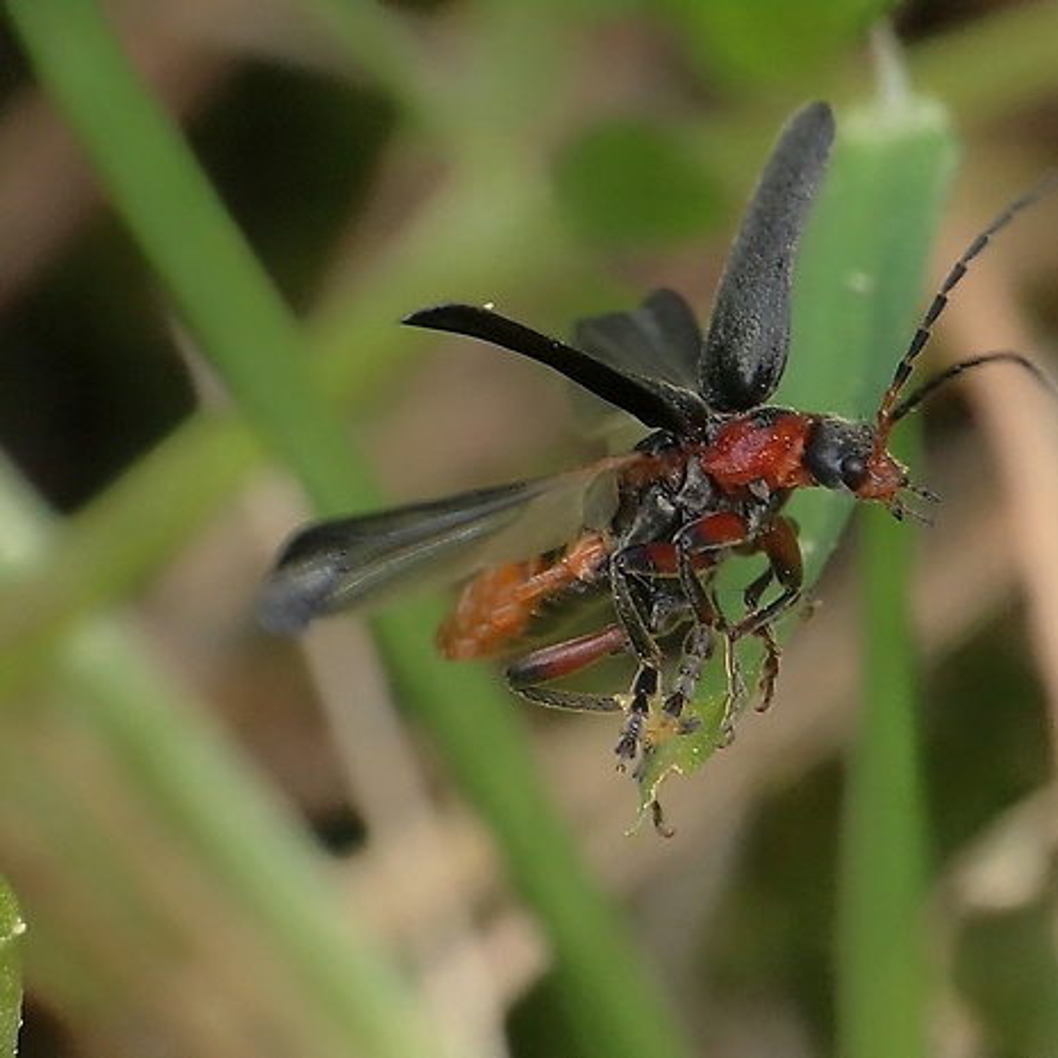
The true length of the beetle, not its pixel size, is 2.2 centimeters.
